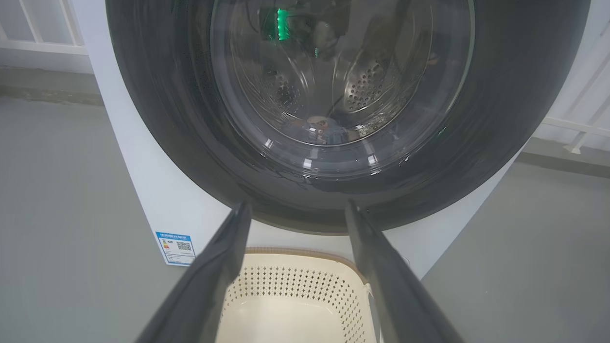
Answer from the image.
- Please compute the straight-line distance between point (252, 314) and point (379, 184). (Unit: centimeters) Tell me briefly.
- Straight line: 36.2 cm.
- From the camera's point of view, is point (142, 158) or point (201, 33) farther away? Tell me briefly.
- Point (142, 158) is more distant.
- Checking: how far is point (252, 314) from my camera right now (centimeters)? Tell me briefly.
- Depth: 47.2 cm.
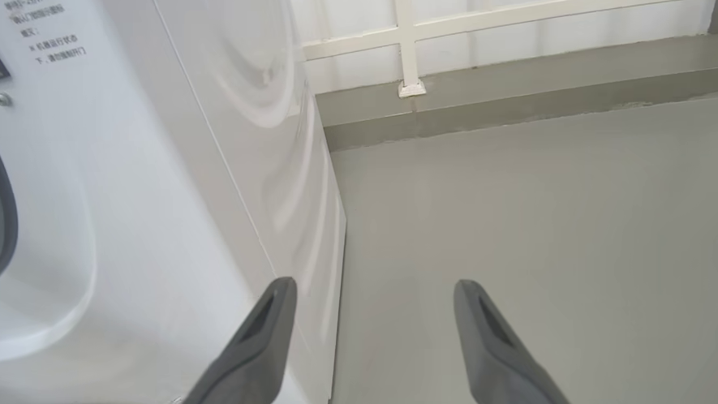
- Please compute the straight-line distance between point (356, 306) and point (596, 126). (Unit: centimeters) Tell me briefly.
- Straight line: 67.0 cm.
- From the camera's point of view, is point (596, 126) or point (379, 310) farther away? Tell me briefly.
- Point (596, 126) is more distant.
- Checking: how far is point (460, 165) from my camera right now (centimeters)? Tell me briefly.
- Depth: 83.8 cm.
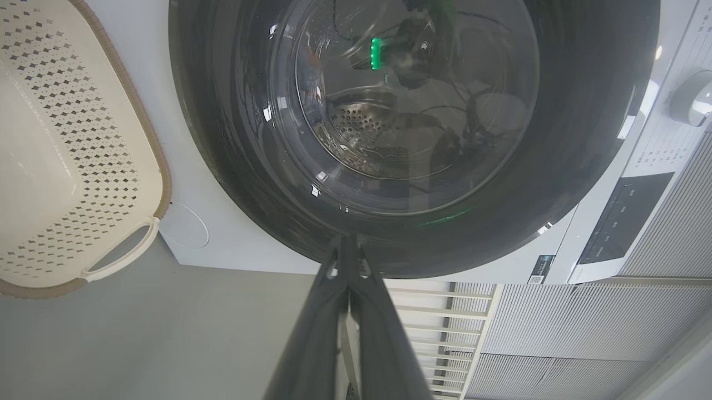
- Please compute the straight-line distance between point (322, 196) and point (227, 66). (Unit: centimeters) Tell me briefly.
- Straight line: 18.3 cm.
- From the camera's point of view, is point (322, 196) or point (146, 310) farther away? Tell me briefly.
- Point (146, 310) is more distant.
- Checking: how far is point (458, 169) from my camera right now (centimeters)? Tell me briefly.
- Depth: 33.4 cm.
